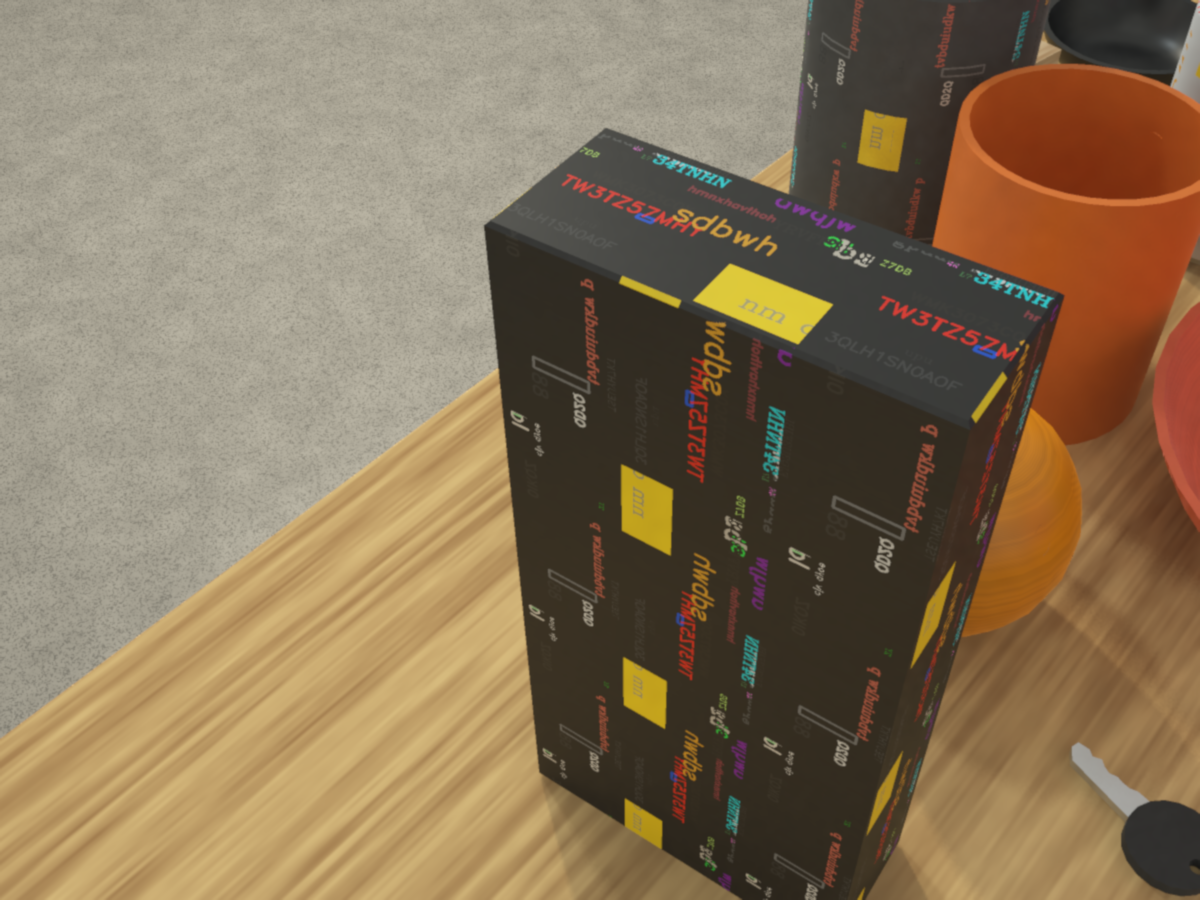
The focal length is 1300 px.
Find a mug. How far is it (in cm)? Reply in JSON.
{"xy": [1075, 235], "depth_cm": 36.4}
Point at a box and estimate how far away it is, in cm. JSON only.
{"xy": [747, 502], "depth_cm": 22.0}
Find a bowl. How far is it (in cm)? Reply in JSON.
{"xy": [1121, 34], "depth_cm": 59.4}
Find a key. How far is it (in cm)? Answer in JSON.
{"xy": [1148, 829], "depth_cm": 32.5}
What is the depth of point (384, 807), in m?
0.337
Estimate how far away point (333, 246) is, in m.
1.971
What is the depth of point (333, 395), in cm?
174.2
